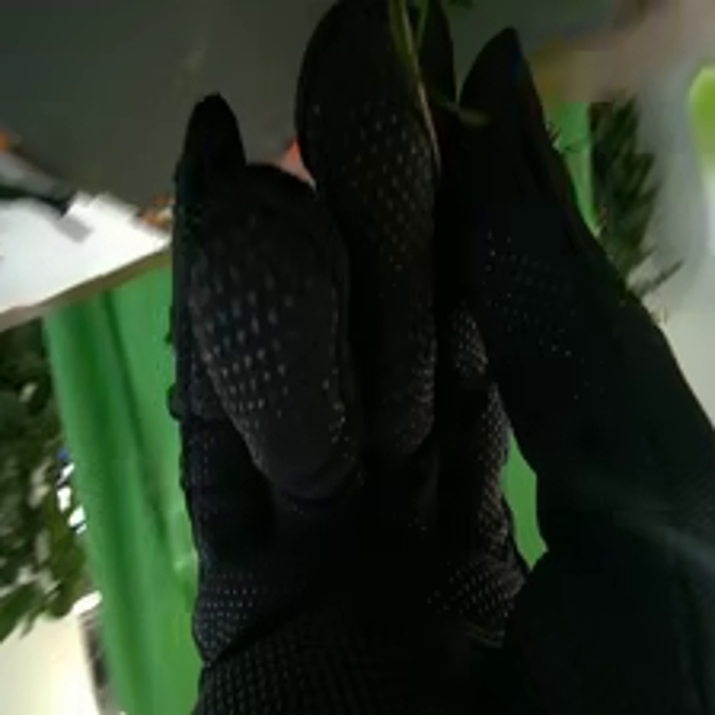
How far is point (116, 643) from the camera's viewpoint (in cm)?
103.6

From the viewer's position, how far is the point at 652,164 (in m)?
1.626

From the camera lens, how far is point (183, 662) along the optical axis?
111.4 cm

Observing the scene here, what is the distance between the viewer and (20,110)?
5.23 inches

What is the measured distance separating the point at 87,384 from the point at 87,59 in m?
1.069

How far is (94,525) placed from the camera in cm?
98.6

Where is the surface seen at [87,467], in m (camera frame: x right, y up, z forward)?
(-0.745, -0.173, 0.974)

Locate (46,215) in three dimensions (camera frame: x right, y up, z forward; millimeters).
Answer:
(-181, 45, 206)

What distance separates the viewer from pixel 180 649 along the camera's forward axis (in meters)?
1.108

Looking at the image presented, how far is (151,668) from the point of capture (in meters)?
1.083

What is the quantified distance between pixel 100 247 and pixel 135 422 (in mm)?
864

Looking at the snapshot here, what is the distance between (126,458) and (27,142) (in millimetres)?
1027

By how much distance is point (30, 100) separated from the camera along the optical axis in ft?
0.430

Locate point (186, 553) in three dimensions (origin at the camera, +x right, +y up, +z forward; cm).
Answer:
(-52.3, -33.6, 107.7)

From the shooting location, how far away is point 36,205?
0.633ft
